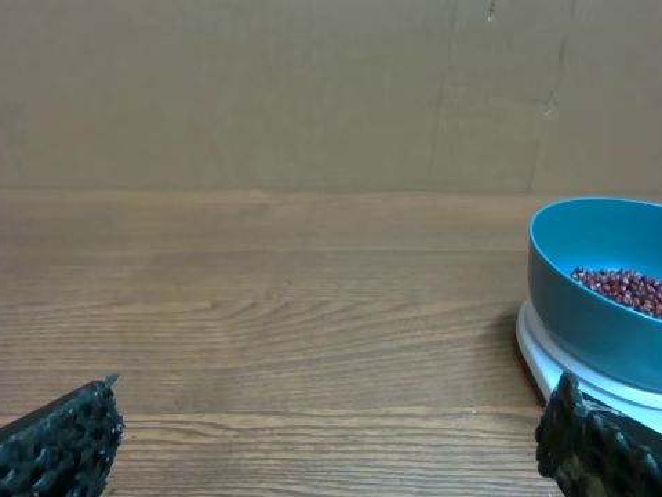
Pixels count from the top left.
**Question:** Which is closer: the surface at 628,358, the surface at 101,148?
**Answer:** surface at 628,358

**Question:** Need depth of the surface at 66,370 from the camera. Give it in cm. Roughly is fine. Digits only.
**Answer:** 32

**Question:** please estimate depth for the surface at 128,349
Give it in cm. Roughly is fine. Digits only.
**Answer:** 34

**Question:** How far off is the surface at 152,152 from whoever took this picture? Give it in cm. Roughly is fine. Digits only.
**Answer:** 58

